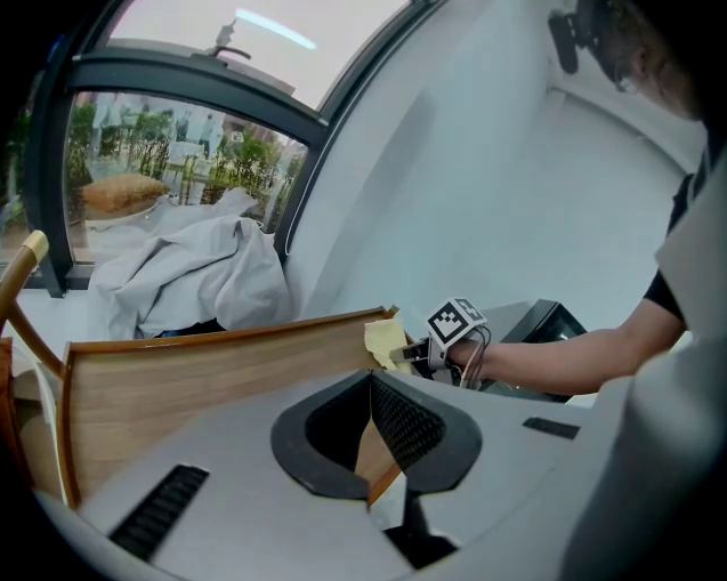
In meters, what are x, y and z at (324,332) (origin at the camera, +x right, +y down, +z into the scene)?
(-0.077, 0.085, 0.336)

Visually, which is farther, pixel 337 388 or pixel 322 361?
pixel 322 361

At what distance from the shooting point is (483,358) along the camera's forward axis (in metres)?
0.237

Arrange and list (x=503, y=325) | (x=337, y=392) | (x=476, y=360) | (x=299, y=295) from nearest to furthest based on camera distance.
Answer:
(x=337, y=392) → (x=476, y=360) → (x=299, y=295) → (x=503, y=325)

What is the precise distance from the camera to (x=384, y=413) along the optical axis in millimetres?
90

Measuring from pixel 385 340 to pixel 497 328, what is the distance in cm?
103.4

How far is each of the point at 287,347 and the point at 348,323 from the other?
0.158 m

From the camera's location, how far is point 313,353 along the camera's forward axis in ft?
0.945

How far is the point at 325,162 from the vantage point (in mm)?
475

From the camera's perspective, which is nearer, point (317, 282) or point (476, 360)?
point (476, 360)

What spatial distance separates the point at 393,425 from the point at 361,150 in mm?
536

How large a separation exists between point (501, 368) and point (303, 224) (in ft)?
2.125

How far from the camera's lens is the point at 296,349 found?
0.274m

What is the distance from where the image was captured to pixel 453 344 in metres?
0.252

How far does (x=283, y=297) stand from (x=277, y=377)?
262 mm

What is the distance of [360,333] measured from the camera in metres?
0.387

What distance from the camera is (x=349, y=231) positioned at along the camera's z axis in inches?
17.81

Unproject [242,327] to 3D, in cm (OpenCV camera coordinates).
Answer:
(-30.4, 9.3, 37.9)

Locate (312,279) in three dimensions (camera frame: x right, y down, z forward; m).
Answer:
(-0.156, -0.035, 0.512)

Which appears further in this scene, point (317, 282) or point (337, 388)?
point (317, 282)

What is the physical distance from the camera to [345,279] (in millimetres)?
585

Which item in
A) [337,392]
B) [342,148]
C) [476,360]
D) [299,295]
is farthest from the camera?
[299,295]

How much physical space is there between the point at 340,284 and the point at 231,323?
348mm
